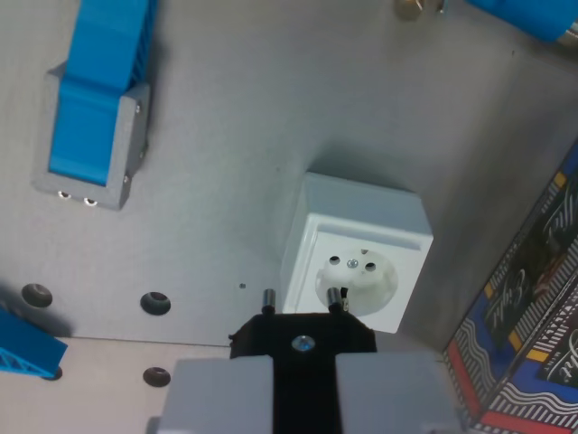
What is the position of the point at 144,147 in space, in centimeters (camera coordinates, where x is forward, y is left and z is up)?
(27.6, 7.5, 3.7)

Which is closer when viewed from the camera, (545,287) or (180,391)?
(180,391)

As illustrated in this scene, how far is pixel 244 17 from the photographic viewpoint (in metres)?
0.25

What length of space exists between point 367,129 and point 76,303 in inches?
7.80

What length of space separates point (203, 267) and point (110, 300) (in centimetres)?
6.1

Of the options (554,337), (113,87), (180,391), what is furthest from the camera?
(554,337)

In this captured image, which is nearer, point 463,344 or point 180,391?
point 180,391

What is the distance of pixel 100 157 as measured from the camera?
242mm

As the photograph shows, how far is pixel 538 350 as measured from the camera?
0.27m

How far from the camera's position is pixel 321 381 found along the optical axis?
10.7 centimetres

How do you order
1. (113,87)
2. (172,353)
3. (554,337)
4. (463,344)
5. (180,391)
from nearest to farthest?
(180,391) < (113,87) < (554,337) < (463,344) < (172,353)

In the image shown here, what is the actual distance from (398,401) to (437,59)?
0.669ft

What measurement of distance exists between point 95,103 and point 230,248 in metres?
0.11

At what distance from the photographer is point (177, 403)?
0.323 ft

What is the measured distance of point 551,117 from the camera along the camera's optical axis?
277 mm

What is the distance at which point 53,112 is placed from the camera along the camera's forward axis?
23.3 centimetres

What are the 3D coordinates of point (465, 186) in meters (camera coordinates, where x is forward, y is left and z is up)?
(0.294, -0.091, 0.019)

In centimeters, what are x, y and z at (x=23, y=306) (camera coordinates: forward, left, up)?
(32.8, 16.1, -5.1)

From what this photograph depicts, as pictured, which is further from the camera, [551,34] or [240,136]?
[240,136]

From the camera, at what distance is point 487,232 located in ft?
1.01

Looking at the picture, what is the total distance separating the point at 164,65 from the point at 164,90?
1.2cm

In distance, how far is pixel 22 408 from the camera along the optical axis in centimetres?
36.9

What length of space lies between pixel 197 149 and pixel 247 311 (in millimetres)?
107
